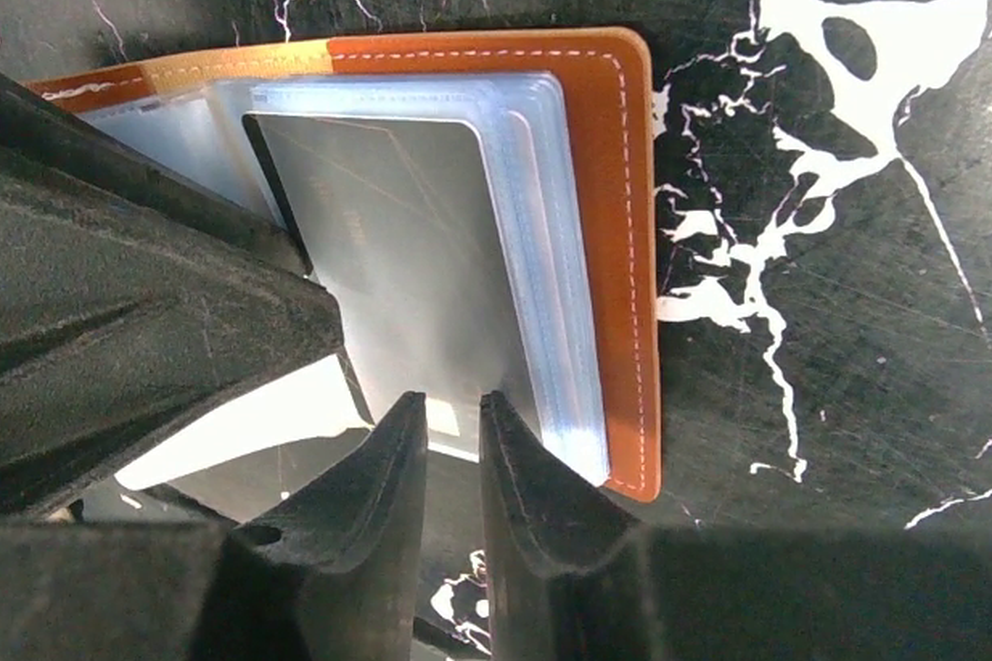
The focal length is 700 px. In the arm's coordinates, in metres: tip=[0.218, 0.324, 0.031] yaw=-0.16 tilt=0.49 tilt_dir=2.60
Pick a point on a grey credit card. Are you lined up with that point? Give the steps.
Grey credit card: at (375, 179)
Going straight down, the gripper lands at: (464, 382)
Offset right in the image ≈ -0.017 m
Offset up in the image ≈ 0.048 m
Image right, in the arm's axes = (cos(yaw), sin(yaw)) = (cos(-0.16), sin(-0.16)) = (0.987, -0.159)
Image up, in the arm's axes = (-sin(yaw), cos(yaw)) = (0.159, 0.987)
Move = offset right × image right + offset up × image up = -0.017 × (0.987, -0.159) + 0.048 × (0.159, 0.987) = (-0.009, 0.050) m
Target = tip + move = (0.218, 0.324) + (-0.009, 0.050) = (0.209, 0.374) m
Length of the move = √((-0.009)² + 0.050²) = 0.051 m
Lined up (within 0.02 m)? 0.051 ≥ 0.02, so no
